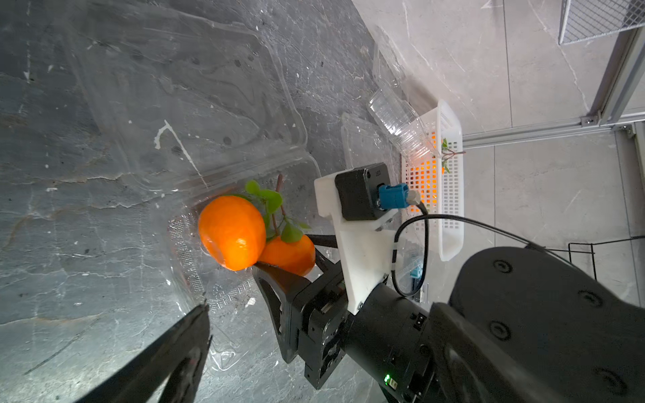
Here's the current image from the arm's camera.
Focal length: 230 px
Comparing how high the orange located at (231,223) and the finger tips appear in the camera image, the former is higher.
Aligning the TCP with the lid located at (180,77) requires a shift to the left.
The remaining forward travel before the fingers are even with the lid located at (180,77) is 17.0 cm.
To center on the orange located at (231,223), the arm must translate left.
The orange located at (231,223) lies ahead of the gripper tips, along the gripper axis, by 9.3 cm.
